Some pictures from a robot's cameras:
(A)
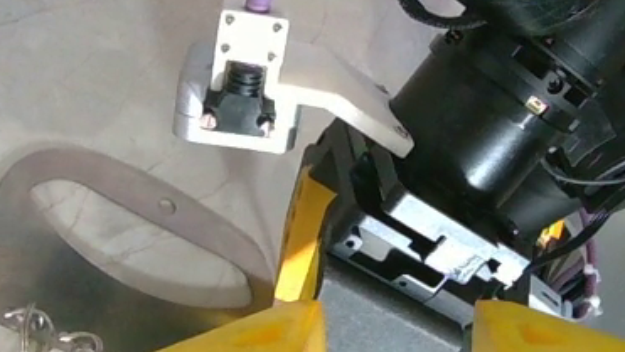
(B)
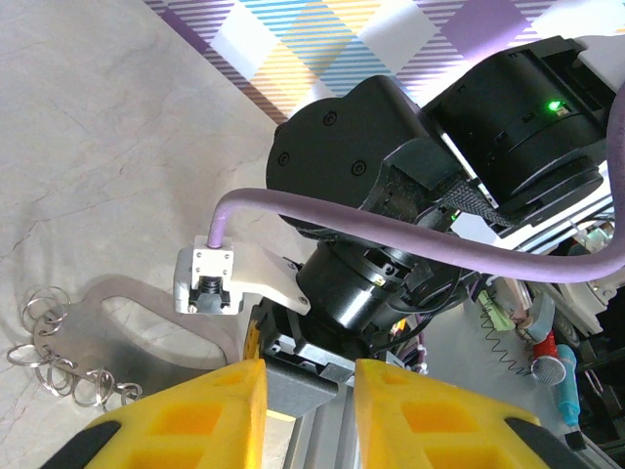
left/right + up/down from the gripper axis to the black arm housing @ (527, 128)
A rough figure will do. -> Shift it 10 centimetres to the right and 4 centimetres up.
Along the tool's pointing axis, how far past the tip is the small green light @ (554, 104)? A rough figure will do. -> I'd say 11 centimetres.
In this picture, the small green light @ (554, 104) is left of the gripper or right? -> It's right for the small green light @ (554, 104).
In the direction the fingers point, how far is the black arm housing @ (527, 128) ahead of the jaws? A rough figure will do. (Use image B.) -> 11 centimetres more.
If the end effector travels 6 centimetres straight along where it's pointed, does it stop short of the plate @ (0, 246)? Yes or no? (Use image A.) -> yes
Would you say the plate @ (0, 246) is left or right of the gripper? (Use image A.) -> Left!
